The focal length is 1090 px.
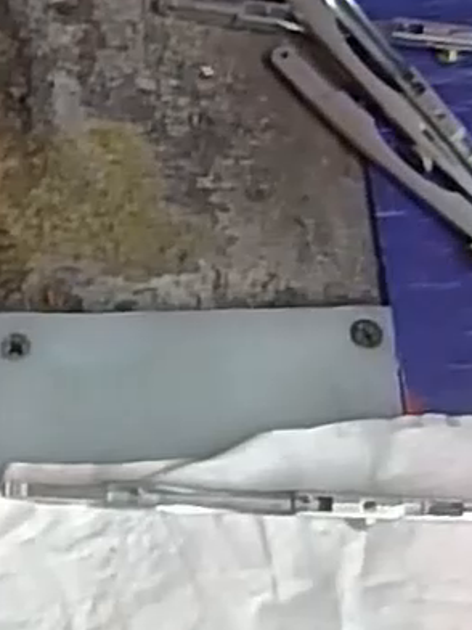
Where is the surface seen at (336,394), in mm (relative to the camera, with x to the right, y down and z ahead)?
(22, 17, 239)

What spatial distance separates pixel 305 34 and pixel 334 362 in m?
0.089

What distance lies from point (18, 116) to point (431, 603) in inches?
5.96

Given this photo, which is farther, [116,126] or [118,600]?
[116,126]

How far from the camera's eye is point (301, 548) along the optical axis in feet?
0.745

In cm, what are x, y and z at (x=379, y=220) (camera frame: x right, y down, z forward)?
(3.4, -2.3, 26.4)

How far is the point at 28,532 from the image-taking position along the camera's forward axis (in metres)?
0.224

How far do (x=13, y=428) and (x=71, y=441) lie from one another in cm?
1.3

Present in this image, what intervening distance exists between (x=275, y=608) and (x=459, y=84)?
0.138m

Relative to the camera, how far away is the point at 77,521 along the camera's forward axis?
227mm

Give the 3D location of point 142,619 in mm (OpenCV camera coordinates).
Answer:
(-19, 61, 220)

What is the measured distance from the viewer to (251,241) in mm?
263

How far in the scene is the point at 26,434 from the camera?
23.4cm

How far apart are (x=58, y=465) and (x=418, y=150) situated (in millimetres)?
114

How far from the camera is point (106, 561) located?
0.225 meters

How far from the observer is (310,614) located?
0.727 feet

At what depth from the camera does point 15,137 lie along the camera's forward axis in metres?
0.270

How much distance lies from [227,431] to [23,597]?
54mm

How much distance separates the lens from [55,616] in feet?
0.723

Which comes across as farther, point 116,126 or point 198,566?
point 116,126
